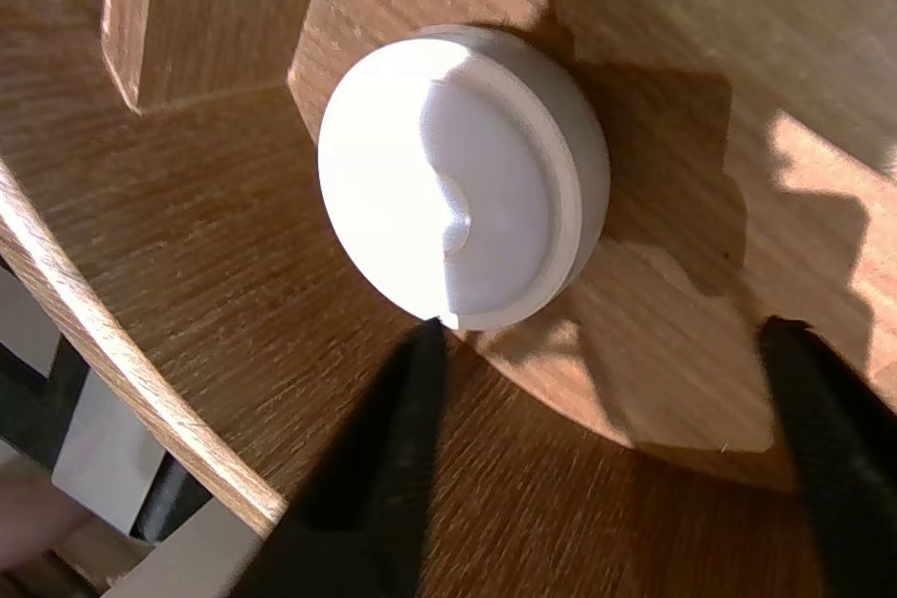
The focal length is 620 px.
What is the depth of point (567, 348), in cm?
23.4
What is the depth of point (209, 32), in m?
0.176
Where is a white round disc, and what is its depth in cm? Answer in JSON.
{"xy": [463, 174], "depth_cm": 15.2}
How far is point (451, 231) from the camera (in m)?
0.161
